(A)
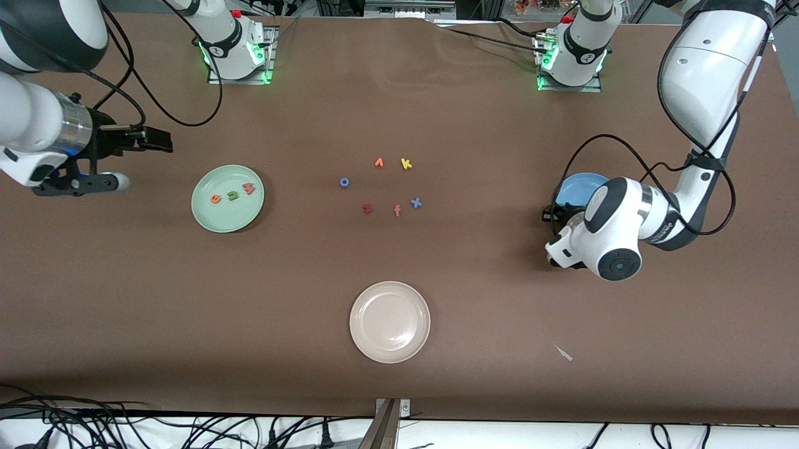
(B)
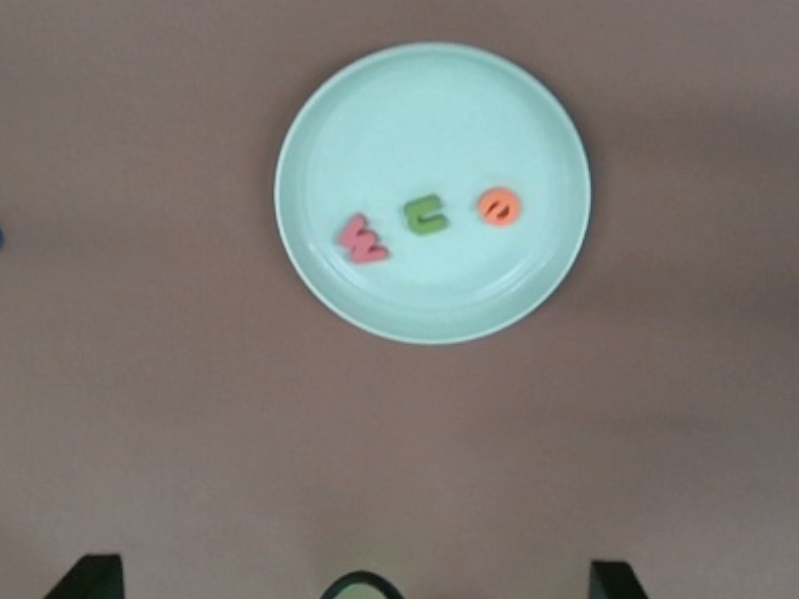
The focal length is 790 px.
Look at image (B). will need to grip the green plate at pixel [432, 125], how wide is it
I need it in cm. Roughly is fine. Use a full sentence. The green plate at pixel [432, 125] is roughly 20 centimetres across.
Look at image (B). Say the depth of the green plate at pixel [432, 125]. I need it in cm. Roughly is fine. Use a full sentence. By my estimate, the green plate at pixel [432, 125] is 50 centimetres from the camera.
